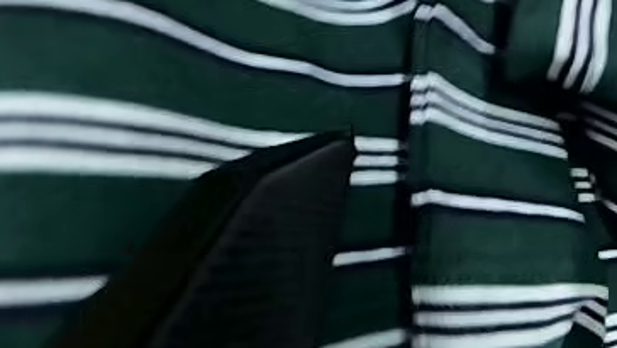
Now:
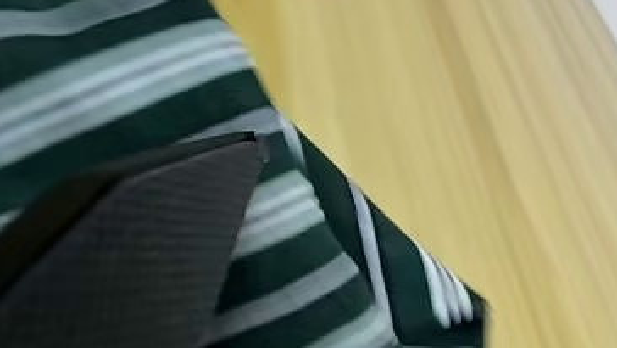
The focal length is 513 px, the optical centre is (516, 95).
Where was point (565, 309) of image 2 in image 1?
out of view
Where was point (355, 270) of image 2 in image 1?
moved
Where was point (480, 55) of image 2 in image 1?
out of view
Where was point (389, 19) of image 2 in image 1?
out of view
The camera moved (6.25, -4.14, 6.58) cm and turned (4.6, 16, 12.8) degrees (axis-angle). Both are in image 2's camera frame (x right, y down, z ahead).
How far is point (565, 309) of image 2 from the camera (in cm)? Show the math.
Match in image 1: out of view, so can't triangulate
Depth by eye ≈ 29.2 cm
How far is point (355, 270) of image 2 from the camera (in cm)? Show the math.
Match in image 1: it moved, so can't triangulate
Depth by eye ≈ 15.6 cm
